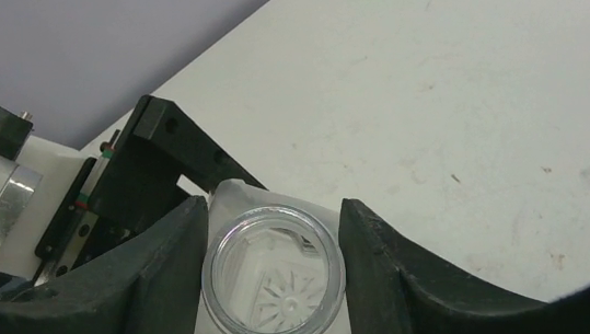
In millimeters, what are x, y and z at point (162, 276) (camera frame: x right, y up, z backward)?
(-26, -21, -93)

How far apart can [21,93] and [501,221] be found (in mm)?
581

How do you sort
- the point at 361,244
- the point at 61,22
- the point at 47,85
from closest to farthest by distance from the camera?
the point at 361,244 → the point at 61,22 → the point at 47,85

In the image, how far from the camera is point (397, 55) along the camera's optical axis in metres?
0.615

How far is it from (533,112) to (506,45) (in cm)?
9.9

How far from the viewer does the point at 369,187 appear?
548 mm

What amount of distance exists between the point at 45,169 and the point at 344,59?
1.604 ft

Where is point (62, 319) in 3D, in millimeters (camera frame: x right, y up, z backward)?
(-25, -16, -51)

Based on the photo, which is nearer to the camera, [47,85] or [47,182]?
[47,182]

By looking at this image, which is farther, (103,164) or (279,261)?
(103,164)

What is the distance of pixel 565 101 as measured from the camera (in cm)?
53.4

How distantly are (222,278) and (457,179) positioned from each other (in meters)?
0.426

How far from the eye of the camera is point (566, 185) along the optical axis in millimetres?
496

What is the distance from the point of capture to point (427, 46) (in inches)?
24.05

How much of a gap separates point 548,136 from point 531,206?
0.281 ft

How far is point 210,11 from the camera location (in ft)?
2.227

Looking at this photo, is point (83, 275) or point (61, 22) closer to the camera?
point (83, 275)

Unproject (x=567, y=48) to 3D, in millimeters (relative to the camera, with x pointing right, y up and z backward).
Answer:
(323, 140, -562)

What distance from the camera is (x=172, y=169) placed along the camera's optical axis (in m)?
0.238

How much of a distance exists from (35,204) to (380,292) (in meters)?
0.168

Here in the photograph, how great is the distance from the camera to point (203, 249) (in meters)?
0.139

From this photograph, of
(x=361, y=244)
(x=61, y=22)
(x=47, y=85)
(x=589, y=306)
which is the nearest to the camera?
(x=589, y=306)

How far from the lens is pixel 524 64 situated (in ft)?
1.861
